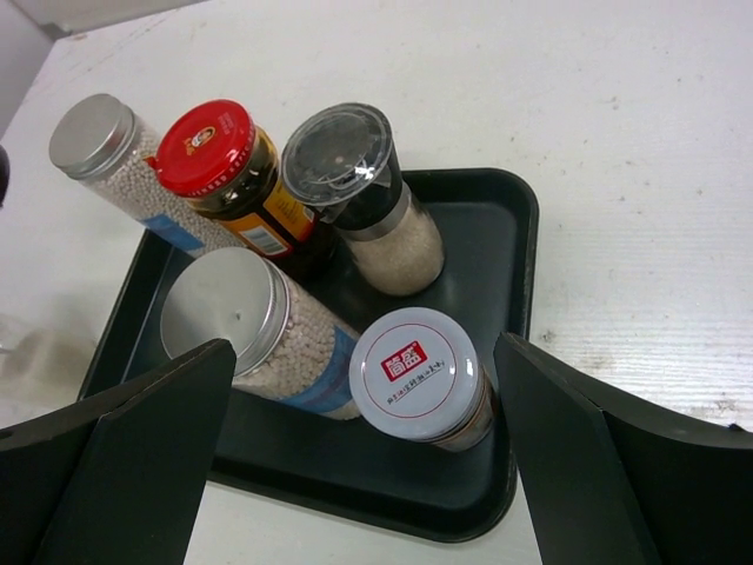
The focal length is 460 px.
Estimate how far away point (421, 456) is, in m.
0.29
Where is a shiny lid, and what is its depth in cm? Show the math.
Location: (335, 153)
Edge pixels: (294, 195), (379, 110)
Span in the image = sqrt((379 - 294)^2 + (195 - 110)^2) = 120 px
Actual span: about 6.1 cm
Distance = focal length * actual span / span in the image = 460 * 6.1 / 120 = 23.4 cm
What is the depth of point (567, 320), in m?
0.29
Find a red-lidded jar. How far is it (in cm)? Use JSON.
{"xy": [215, 161], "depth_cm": 25.5}
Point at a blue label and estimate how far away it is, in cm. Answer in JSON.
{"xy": [160, 224], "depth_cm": 33.7}
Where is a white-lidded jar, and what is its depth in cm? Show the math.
Location: (421, 389)
Edge pixels: (409, 439), (441, 313)
Span in the image = sqrt((441 - 409)^2 + (439 - 313)^2) = 130 px
Actual span: about 5.9 cm
Distance = focal length * actual span / span in the image = 460 * 5.9 / 130 = 20.9 cm
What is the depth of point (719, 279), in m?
0.27
